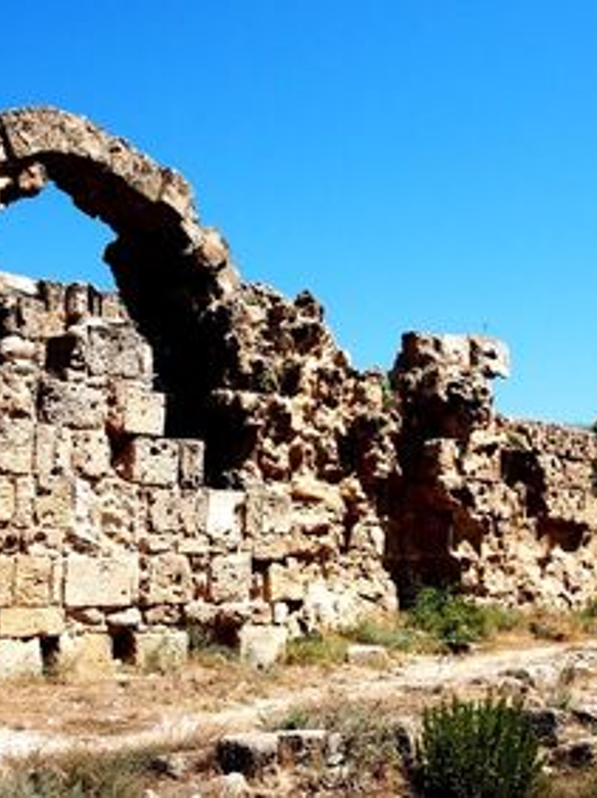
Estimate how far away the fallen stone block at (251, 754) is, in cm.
671.5
